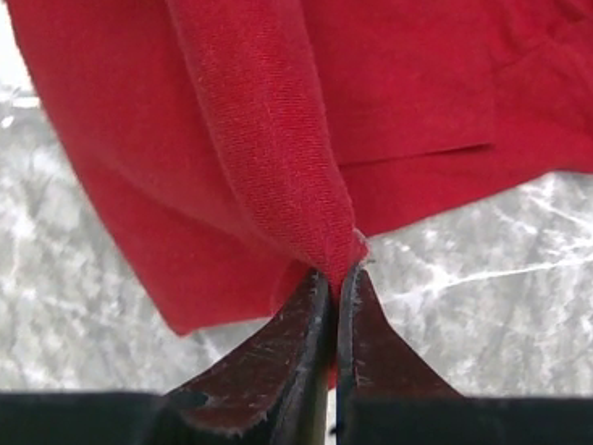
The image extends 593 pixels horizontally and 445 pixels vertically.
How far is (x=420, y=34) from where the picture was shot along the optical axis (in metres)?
0.29

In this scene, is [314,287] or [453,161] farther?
[453,161]

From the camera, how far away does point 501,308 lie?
31.4 cm

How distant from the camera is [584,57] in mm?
286

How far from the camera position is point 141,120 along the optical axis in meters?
0.22

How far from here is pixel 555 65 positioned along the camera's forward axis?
0.940ft

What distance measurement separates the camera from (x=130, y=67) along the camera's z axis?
21.7cm

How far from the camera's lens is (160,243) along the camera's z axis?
0.25m

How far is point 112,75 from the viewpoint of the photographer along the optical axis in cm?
22.2

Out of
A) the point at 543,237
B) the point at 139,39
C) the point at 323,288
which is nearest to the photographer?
the point at 323,288

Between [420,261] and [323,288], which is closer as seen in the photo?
[323,288]

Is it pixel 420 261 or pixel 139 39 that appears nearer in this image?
pixel 139 39

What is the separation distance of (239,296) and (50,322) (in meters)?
0.10

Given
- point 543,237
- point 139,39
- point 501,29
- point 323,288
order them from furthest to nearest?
1. point 543,237
2. point 501,29
3. point 139,39
4. point 323,288

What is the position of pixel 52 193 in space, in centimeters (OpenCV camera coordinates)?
(-10.7, -1.3, 29.1)

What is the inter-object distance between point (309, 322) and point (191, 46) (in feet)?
0.22

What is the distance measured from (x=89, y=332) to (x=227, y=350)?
0.06 meters

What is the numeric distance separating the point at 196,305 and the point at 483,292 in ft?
0.47

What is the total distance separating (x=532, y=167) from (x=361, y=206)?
0.09 metres

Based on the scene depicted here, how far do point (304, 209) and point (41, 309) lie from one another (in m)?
0.20

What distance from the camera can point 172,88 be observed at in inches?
8.16

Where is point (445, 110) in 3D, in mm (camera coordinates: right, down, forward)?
(69, -51, 288)

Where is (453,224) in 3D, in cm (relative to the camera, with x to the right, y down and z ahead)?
(7.7, 0.1, 30.7)
